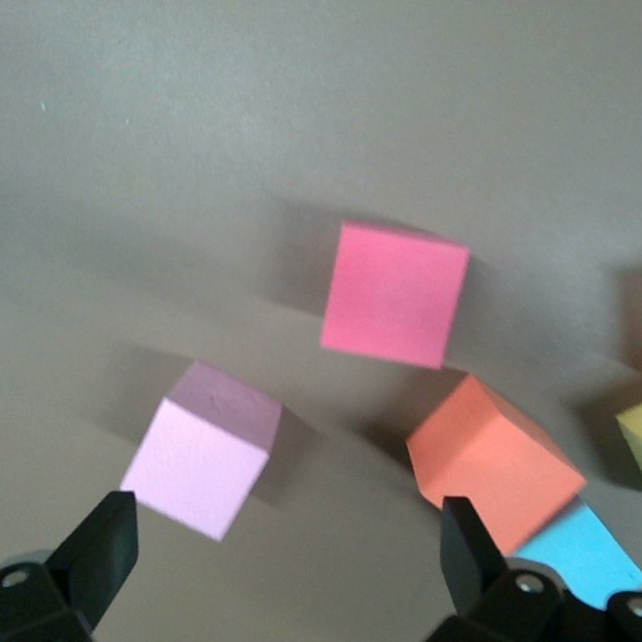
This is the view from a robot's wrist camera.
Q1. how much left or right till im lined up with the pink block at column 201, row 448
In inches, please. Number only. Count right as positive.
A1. -2.0

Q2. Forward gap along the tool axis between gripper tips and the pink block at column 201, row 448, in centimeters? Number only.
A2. 9.9

